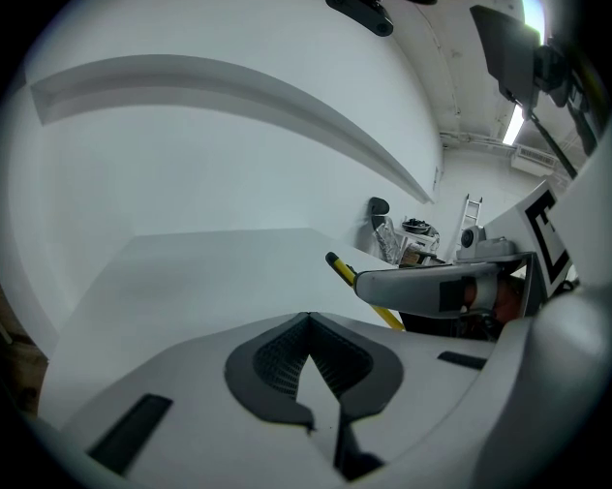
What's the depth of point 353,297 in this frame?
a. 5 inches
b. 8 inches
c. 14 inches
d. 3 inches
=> c
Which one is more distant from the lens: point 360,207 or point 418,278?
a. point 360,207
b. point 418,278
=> a
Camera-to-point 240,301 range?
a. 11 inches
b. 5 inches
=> a
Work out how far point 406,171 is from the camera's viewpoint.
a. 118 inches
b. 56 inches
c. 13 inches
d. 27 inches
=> b
